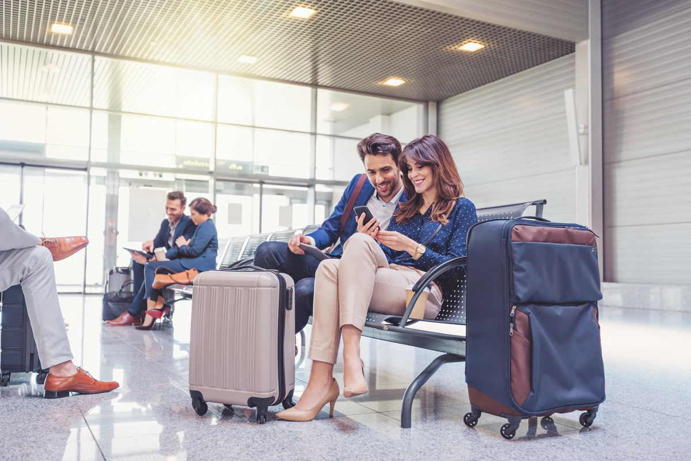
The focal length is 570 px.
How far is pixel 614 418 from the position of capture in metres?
2.17

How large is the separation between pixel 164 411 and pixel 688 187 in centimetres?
758

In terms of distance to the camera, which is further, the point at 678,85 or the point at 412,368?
the point at 678,85

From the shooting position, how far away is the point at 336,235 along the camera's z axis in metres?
2.97

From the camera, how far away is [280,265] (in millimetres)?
2764

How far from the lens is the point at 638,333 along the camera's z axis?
16.4 feet

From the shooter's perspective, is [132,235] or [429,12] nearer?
[429,12]

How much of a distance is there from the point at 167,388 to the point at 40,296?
684mm

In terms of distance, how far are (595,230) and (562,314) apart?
7.29 metres

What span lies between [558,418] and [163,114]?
29.8 ft

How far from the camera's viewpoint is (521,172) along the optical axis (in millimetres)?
10359

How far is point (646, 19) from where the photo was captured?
26.4 ft

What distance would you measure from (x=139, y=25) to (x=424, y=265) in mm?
7304

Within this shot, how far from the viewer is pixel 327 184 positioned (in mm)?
11156

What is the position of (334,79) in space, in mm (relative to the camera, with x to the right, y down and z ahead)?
(-211, -2838, 10758)

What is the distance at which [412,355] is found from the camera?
3803 millimetres

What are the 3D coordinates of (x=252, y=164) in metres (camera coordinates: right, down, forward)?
(-1.72, -1.22, 10.61)

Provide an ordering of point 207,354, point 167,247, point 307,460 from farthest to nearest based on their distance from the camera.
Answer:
point 167,247 → point 207,354 → point 307,460

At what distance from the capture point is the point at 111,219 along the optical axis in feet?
32.0

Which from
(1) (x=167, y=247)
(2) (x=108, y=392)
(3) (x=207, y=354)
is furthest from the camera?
(1) (x=167, y=247)

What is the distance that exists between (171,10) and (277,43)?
179 cm

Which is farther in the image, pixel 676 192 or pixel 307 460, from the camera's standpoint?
pixel 676 192

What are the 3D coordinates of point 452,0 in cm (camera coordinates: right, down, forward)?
(143, -306, 764)
